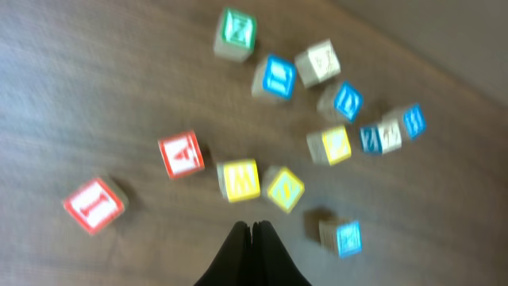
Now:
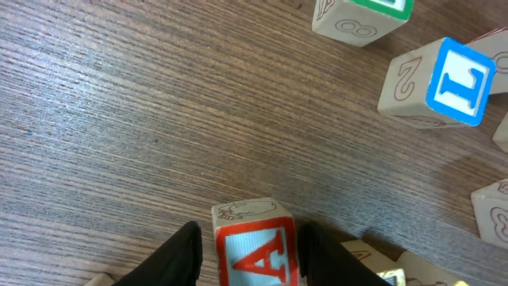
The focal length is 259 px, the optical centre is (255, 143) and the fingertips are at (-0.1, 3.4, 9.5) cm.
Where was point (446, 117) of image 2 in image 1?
[276, 96]
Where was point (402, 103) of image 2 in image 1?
[257, 89]
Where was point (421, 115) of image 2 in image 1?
[267, 95]
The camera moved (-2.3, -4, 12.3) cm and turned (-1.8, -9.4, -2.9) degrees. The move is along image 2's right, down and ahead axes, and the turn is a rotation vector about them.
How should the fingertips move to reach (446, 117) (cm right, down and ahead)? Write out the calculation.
Same point in image 1: (276, 96)
Lens distortion: small
Corrected for the turn = (276, 96) rotated by (1.8, 9.4, 2.9) degrees = (323, 88)
Parallax in x = 323 - 446 = -123 px
Pixels from centre = 323 - 255 = 68 px
Depth = (focal length · move right - pixels from centre · move ahead) / parallax = (259 · (-2.3) - 68 · 12.3) / (-123) = (-595.7 - 836.4) / (-123) = -1432.1 / (-123) = 11.6 cm
Right of the camera = (x - centre x) · depth / focal length = (446 - 255) · 11.6 / 259 = 8.6 cm
Down from the camera = (y - centre y) · depth / focal length = (117 - 143) · 11.6 / 259 = -1.2 cm
Offset = (right, down, depth) - fingertips = (8.6, -1.2, 11.6) - (-0.1, 3.4, 9.5) = (8.7, -4.6, 2.1) cm
Between the fingers? no
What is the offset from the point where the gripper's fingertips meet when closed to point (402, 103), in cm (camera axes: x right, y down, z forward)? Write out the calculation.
Same point in image 1: (257, 89)
Lens distortion: small
Corrected for the turn = (257, 89) rotated by (1.8, 9.4, 2.9) degrees = (303, 81)
Parallax in x = 303 - 402 = -99 px
Pixels from centre = 303 - 255 = 48 px
Depth = (focal length · move right - pixels from centre · move ahead) / parallax = (259 · (-2.3) - 48 · 12.3) / (-99) = (-595.7 - 590.4) / (-99) = -1186.1 / (-99) = 12.0 cm
Right of the camera = (x - centre x) · depth / focal length = (402 - 255) · 12.0 / 259 = 6.8 cm
Down from the camera = (y - centre y) · depth / focal length = (103 - 143) · 12.0 / 259 = -1.9 cm
Offset = (right, down, depth) - fingertips = (6.8, -1.9, 12.0) - (-0.1, 3.4, 9.5) = (6.9, -5.3, 2.5) cm
Between the fingers? no
